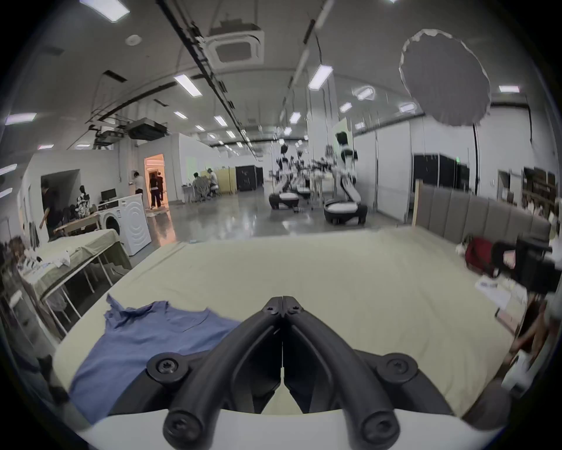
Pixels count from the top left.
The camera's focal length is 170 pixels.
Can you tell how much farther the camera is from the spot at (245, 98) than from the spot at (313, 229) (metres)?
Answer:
3.6
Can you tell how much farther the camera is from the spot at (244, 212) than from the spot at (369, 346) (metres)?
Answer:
3.7
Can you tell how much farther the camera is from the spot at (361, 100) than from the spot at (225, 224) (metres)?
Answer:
2.5
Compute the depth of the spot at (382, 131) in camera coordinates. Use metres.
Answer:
2.5
